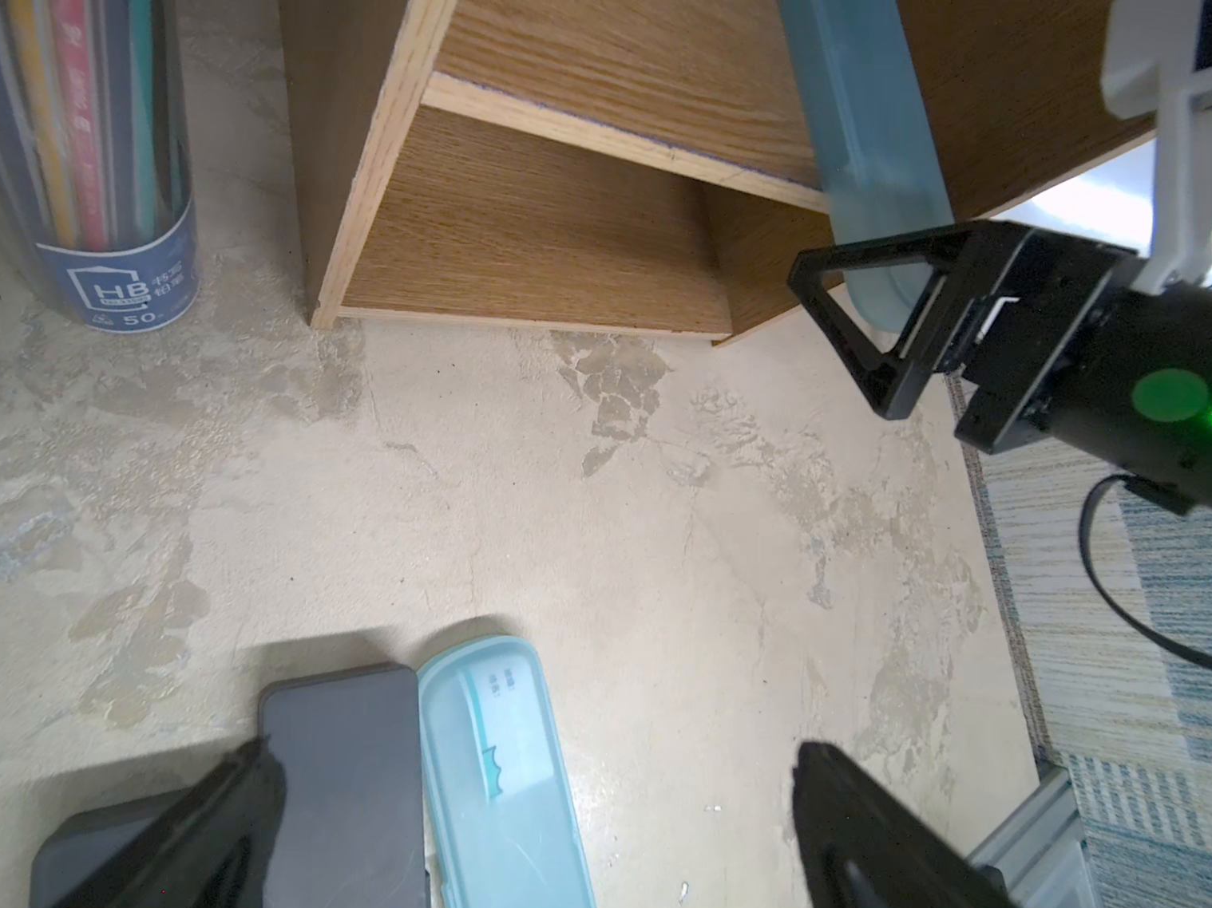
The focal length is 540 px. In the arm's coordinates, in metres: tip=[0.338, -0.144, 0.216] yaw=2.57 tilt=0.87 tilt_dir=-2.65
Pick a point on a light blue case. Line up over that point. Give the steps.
Light blue case: pixel (863, 124)
Spot straight below the gripper: (348, 680)
Gap right in the image ≈ 0.156 m
Gap up in the image ≈ 0.213 m
Image right, in the arm's axes = (cos(yaw), sin(yaw)) = (cos(2.57), sin(2.57)) = (-0.841, 0.541)
Image up, in the arm's axes = (-sin(yaw), cos(yaw)) = (-0.541, -0.841)
Move = gap right × image right + gap up × image up = 0.156 × (-0.841, 0.541) + 0.213 × (-0.541, -0.841) = (-0.246, -0.095) m
Target = tip + move = (0.338, -0.144) + (-0.246, -0.095) = (0.092, -0.239) m
Length of the move = √((-0.246)² + (-0.095)²) = 0.264 m
Lined up before the move (within 0.02 m)? 0.264 ≥ 0.02, so no
